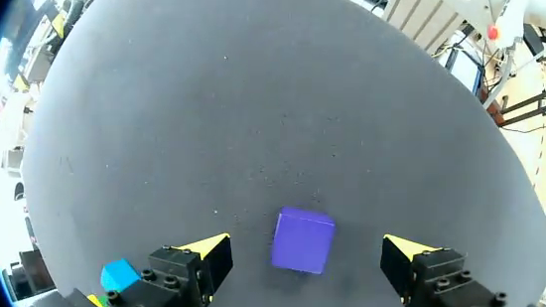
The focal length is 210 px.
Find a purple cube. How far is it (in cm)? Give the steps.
Pixel: (305, 238)
Endpoints: (274, 235), (330, 246)
Apparent span = sqrt((330 - 274)^2 + (246 - 235)^2) = 57 px
Real span: about 3.0 cm
Depth = focal length * real span / apparent span = 210 * 3.0 / 57 = 11.1 cm
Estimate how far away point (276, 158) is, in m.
0.140
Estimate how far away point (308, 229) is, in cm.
10.7
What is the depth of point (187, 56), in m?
0.148
